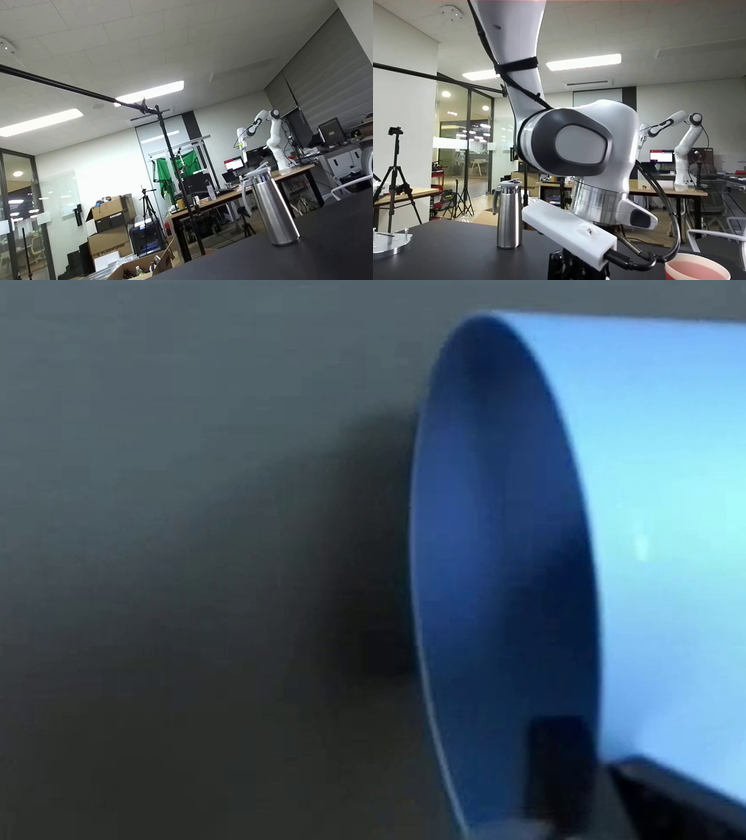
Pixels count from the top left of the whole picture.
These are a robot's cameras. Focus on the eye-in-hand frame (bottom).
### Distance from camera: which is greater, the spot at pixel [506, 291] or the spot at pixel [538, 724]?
The spot at pixel [506, 291]

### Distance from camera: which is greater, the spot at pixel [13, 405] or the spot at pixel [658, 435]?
The spot at pixel [13, 405]

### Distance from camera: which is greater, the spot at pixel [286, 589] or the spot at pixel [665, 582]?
The spot at pixel [286, 589]

